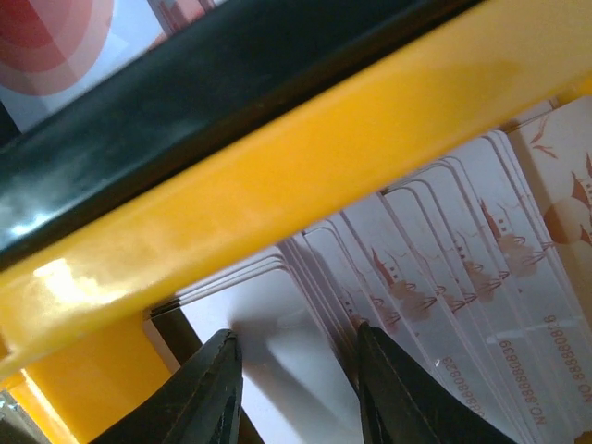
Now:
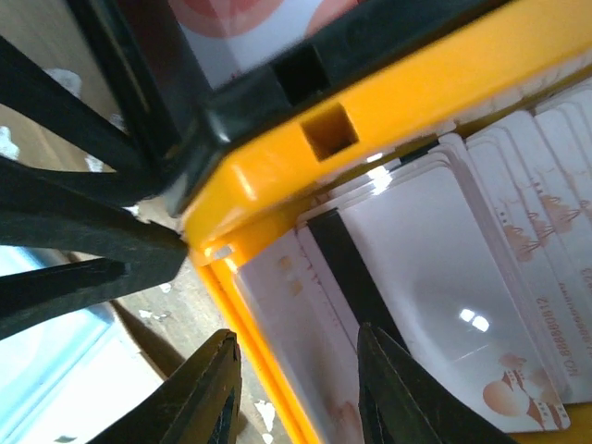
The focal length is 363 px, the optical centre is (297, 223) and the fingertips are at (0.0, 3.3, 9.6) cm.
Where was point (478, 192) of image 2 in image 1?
[323, 281]
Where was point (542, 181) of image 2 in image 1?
[396, 266]
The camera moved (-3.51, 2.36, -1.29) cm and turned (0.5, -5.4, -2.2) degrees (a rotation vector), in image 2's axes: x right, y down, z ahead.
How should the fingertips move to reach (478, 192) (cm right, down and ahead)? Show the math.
Match in image 1: (323, 281)
Lens distortion: small
Without the rotation = (323, 281) rotated by (-0.5, 5.4, 2.2) degrees = (355, 287)
Parallax in x = 355 − 478 = -123 px
Pixels from centre = 355 − 297 = 58 px
Depth = (focal length × move right − pixels from centre × move ahead) / parallax = (363 × (-3.51) − 58 × (-1.29)) / (-123) = (-1274.13 − (-74.82)) / (-123) = -1199.31 / (-123) = 9.8 cm
Right of the camera = (x − centre x) × depth / focal length = (478 − 297) × 9.8 / 363 = 4.9 cm
Down from the camera = (y − centre y) × depth / focal length = (192 − 223) × 9.8 / 363 = -0.8 cm
Offset = (right, down, depth) − fingertips = (4.9, -0.8, 9.8) − (0.0, 3.3, 9.6) = (4.9, -4.1, 0.2) cm
Between the fingers? no
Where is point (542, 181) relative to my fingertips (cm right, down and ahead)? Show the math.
Match in image 1: (396, 266)
Lens distortion: small
Without the rotation = (396, 266) rotated by (-0.5, 5.4, 2.2) degrees = (432, 275)
Parallax in x = 432 − 542 = -110 px
Pixels from centre = 432 − 297 = 135 px
Depth = (focal length × move right − pixels from centre × move ahead) / parallax = (363 × (-3.51) − 135 × (-1.29)) / (-110) = (-1274.13 − (-174.15)) / (-110) = -1099.98 / (-110) = 10.0 cm
Right of the camera = (x − centre x) × depth / focal length = (542 − 297) × 10.0 / 363 = 6.7 cm
Down from the camera = (y − centre y) × depth / focal length = (181 − 223) × 10.0 / 363 = -1.2 cm
Offset = (right, down, depth) − fingertips = (6.7, -1.2, 10.0) − (0.0, 3.3, 9.6) = (6.7, -4.5, 0.4) cm
Between the fingers? no
